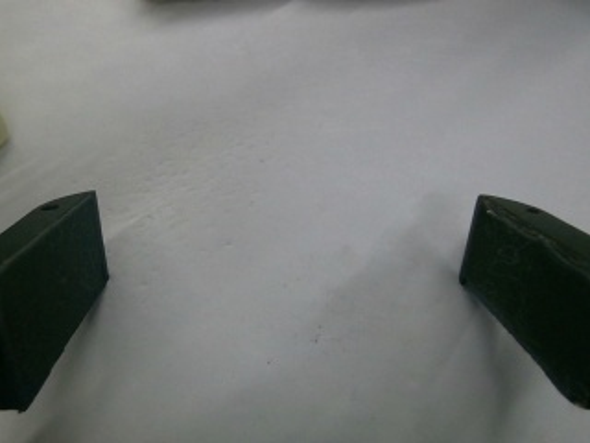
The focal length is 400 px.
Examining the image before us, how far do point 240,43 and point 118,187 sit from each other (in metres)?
0.065

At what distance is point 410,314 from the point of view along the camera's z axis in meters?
0.101

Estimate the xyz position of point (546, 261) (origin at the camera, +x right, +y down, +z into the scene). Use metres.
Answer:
(0.043, 0.007, 0.072)

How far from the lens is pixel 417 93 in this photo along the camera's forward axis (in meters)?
0.133

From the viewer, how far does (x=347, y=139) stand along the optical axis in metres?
0.122

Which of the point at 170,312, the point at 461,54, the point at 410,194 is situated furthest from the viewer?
the point at 461,54

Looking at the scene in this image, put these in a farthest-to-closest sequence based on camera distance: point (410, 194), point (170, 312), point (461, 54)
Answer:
point (461, 54) > point (410, 194) > point (170, 312)

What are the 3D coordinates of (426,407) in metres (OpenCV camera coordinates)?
(0.029, 0.042, 0.093)

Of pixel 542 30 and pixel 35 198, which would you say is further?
pixel 542 30

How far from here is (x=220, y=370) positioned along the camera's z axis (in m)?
0.091

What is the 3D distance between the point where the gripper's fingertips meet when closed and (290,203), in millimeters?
5

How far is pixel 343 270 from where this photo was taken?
0.342 feet

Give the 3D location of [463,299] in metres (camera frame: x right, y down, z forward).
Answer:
(0.042, 0.020, 0.105)

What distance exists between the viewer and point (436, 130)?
0.127 m

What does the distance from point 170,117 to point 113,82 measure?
2.4 cm

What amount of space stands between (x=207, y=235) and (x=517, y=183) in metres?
0.091

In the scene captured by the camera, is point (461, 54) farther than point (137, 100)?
Yes

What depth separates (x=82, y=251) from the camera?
0.077 m

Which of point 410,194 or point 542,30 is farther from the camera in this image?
point 542,30

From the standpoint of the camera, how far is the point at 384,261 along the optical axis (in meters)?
0.107

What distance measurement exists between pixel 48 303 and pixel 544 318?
0.286 ft

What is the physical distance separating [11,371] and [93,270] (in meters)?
0.028

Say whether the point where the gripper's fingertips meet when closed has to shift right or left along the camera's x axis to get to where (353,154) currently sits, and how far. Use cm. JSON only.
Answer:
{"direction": "right", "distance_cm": 2.2}

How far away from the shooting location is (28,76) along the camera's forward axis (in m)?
0.119

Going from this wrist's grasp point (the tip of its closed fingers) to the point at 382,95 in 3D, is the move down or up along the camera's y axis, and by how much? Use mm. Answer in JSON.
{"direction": "up", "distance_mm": 36}

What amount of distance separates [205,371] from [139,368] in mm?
15

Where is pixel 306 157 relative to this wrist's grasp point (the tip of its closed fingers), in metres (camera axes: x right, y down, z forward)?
(0.009, -0.014, 0.010)
